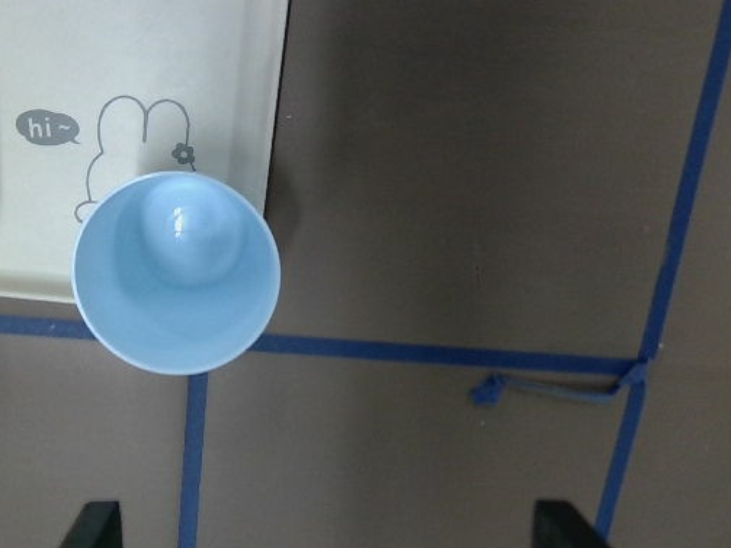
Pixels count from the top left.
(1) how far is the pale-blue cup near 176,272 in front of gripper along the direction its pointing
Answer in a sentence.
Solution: The axial distance from the jaws to the pale-blue cup near 176,272 is 0.17 metres.
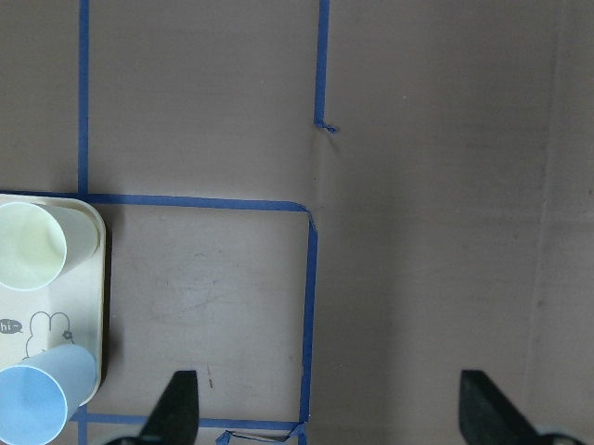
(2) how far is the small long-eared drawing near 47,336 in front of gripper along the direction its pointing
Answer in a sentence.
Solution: The axial distance from the jaws to the small long-eared drawing near 47,336 is 0.29 metres.
